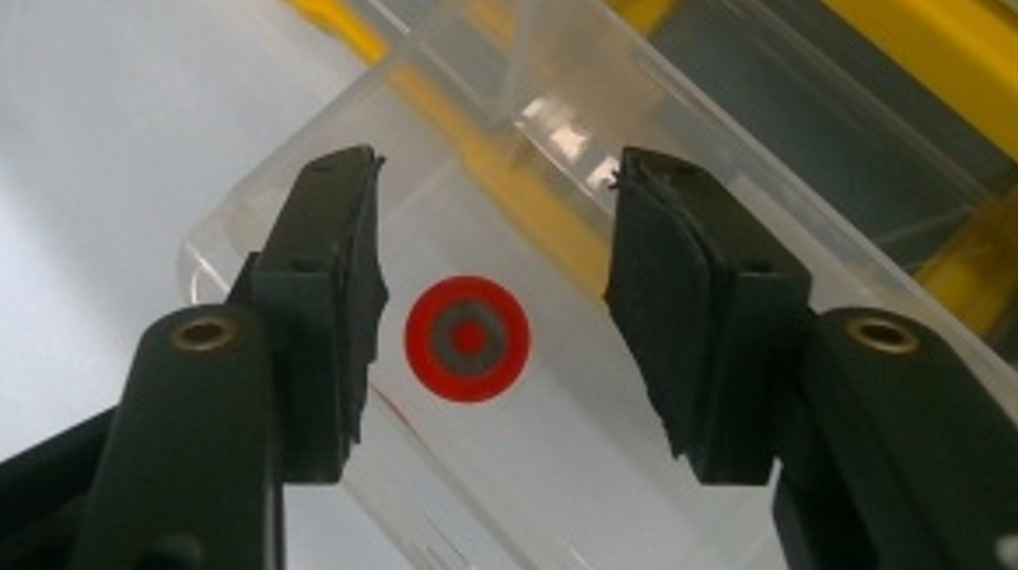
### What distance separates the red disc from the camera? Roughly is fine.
18 centimetres

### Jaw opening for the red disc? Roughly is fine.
3 centimetres

